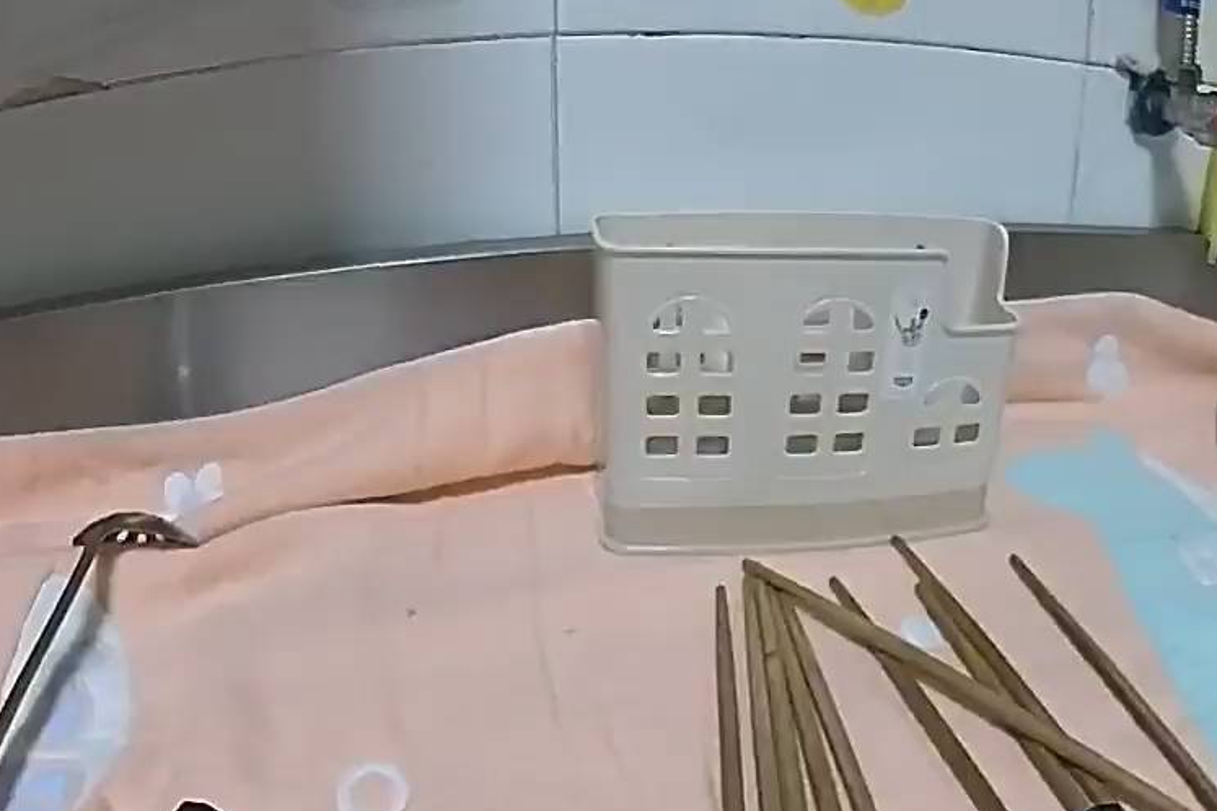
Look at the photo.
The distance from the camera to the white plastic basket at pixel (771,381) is 42.0cm.
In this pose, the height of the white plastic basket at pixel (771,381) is 13.9cm.
